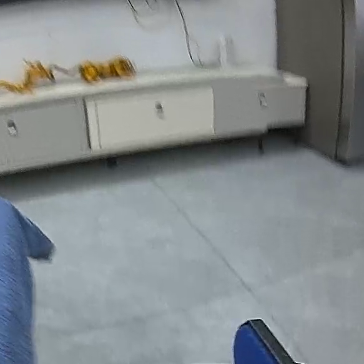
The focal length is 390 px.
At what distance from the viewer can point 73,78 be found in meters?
1.674

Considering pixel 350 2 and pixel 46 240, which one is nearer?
pixel 46 240

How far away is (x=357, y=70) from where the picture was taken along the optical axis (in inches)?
65.65

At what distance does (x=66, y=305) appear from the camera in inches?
36.97

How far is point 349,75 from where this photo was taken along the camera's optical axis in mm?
1695

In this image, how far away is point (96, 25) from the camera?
168.5 centimetres

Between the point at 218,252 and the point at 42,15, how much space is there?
50.05 inches

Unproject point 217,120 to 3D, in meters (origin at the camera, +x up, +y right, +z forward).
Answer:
(0.289, 0.176, 1.823)

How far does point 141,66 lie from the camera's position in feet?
6.088

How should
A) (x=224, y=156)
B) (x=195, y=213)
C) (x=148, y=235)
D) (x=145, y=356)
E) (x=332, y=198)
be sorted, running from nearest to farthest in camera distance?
(x=145, y=356)
(x=148, y=235)
(x=195, y=213)
(x=332, y=198)
(x=224, y=156)

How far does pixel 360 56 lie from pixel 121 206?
4.359ft

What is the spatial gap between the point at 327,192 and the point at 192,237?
0.724 metres

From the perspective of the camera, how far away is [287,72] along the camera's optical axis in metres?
2.109

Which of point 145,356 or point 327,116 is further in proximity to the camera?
point 327,116

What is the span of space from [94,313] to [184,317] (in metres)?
0.232

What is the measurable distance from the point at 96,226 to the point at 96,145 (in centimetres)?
44.6

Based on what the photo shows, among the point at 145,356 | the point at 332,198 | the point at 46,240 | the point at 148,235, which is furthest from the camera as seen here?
the point at 332,198

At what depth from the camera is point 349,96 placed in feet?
5.700

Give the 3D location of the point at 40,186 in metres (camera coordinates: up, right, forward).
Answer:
(-0.018, -0.617, 1.607)

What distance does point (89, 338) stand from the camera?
33.18 inches

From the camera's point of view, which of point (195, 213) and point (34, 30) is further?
point (34, 30)

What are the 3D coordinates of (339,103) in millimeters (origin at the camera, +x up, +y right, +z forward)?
(391, 806, 1799)

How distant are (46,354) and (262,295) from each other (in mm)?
588
